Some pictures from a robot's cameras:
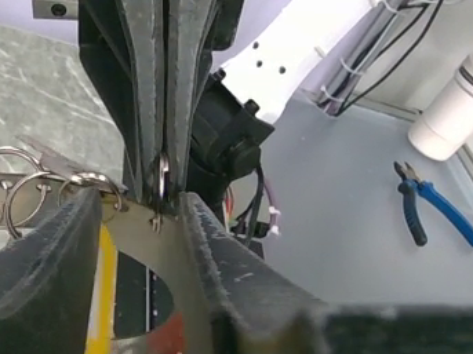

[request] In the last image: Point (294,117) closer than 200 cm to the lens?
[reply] yes
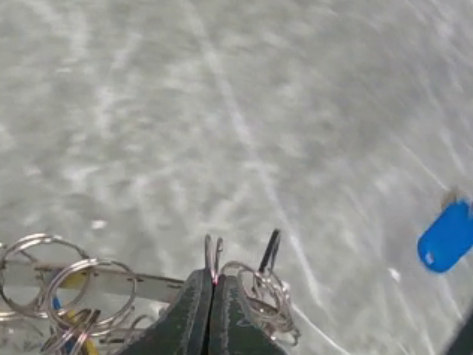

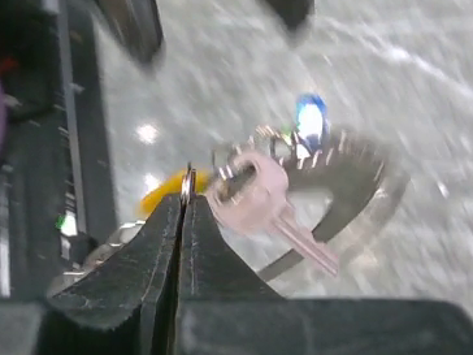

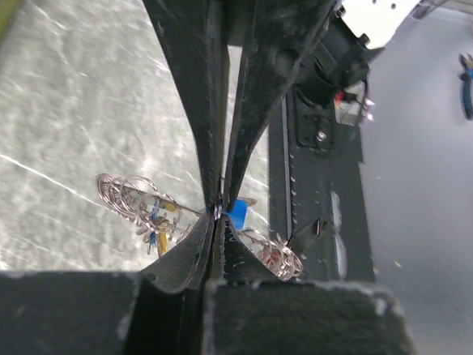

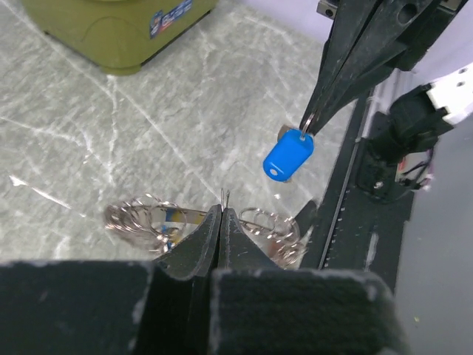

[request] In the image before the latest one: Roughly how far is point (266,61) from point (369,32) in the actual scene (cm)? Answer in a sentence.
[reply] Point (266,61) and point (369,32) are 34.4 cm apart.
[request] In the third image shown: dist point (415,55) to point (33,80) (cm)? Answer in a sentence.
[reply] The distance from point (415,55) to point (33,80) is 34.8 cm.
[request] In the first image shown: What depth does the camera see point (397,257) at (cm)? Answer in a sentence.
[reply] Along the camera's viewing axis, point (397,257) is 69.4 cm out.
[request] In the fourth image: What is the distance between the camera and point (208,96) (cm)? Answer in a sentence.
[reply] Relative to the camera, point (208,96) sits at a depth of 10.6 cm.
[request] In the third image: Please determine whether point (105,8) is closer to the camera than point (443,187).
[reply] yes
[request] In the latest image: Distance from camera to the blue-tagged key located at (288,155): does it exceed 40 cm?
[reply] no
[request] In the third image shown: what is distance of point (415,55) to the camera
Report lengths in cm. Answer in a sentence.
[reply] From the lens, point (415,55) is about 43.5 cm away.
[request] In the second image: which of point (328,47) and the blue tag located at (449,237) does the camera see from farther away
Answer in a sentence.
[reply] In terms of distance to the camera, between point (328,47) and the blue tag located at (449,237) the larger belongs to point (328,47).
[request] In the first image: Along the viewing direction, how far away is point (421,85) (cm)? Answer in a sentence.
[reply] Point (421,85) has a depth from the camera of 95.4 cm.
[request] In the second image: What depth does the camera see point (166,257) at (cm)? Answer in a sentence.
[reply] The estimated depth of point (166,257) from the camera is 40.4 cm.
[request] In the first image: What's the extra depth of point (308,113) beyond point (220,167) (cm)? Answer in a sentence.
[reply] Seen from the camera, point (308,113) lies further off than point (220,167) by about 31.6 cm.
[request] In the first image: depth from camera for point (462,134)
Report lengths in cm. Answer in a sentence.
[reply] Along the camera's viewing axis, point (462,134) is 87.5 cm out.
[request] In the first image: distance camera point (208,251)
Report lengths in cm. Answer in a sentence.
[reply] The range from the camera to point (208,251) is 10.1 cm.
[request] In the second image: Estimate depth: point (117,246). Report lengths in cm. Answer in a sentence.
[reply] Relative to the camera, point (117,246) sits at a depth of 39.3 cm.
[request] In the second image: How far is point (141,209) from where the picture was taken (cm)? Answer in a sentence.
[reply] The picture puts point (141,209) at a depth of 41.3 cm.
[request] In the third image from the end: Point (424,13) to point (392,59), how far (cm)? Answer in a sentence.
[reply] The segment joining point (424,13) and point (392,59) has a length of 5.4 cm.
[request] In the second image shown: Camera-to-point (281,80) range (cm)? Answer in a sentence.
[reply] Point (281,80) sits 51.9 cm from the camera.
